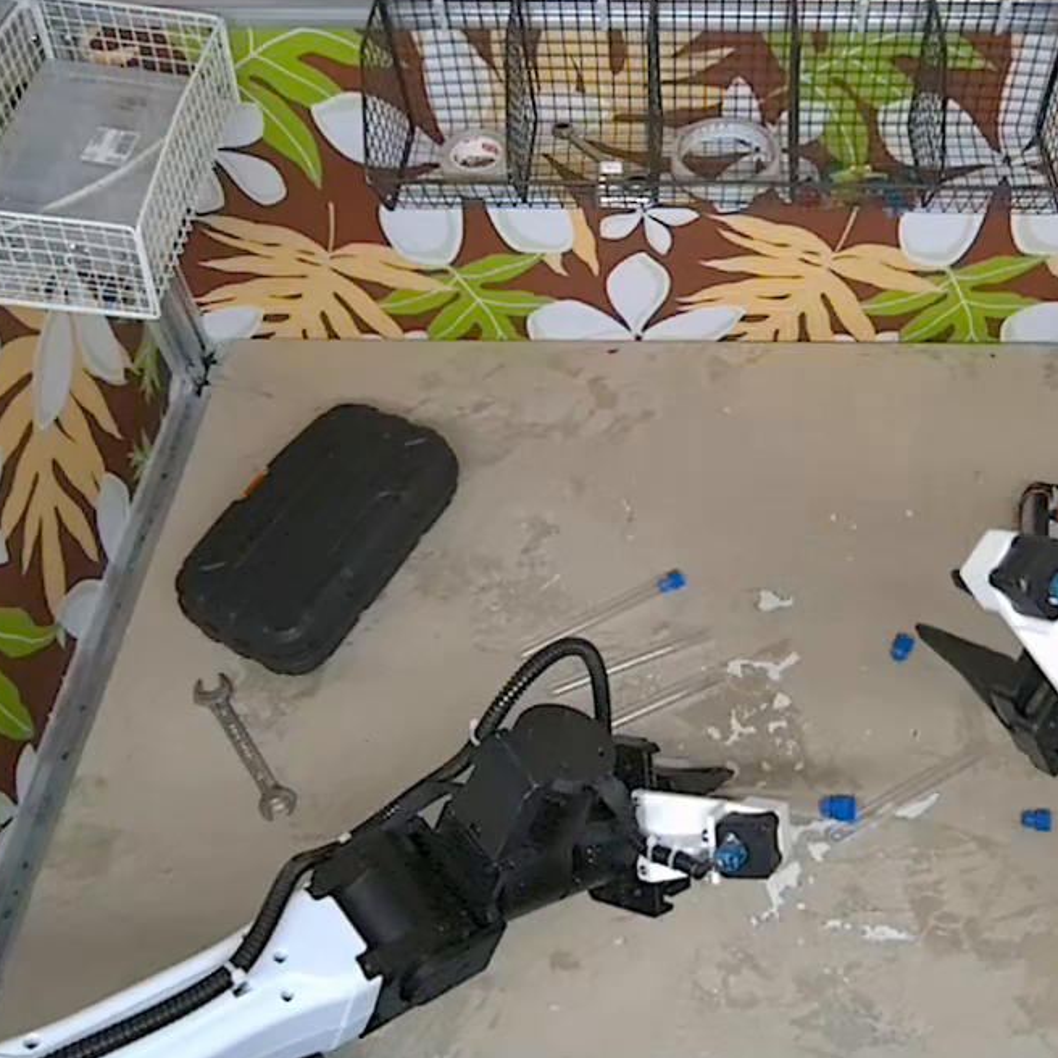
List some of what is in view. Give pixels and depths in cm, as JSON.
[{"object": "black wire basket", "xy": [847, 81], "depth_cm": 99.8}, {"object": "metal wrench", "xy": [276, 802], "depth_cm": 92.0}, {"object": "clear plastic box", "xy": [86, 141], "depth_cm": 87.5}, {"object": "black tool case", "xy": [320, 537], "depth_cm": 100.5}, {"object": "white wire basket", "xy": [63, 155], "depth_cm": 87.3}]
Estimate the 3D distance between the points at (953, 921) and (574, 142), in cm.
69.1
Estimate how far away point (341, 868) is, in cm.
58.5
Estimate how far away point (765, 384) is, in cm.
122.0
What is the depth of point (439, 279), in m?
1.202
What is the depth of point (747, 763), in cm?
94.6
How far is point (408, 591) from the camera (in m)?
1.046
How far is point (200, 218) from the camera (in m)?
1.143
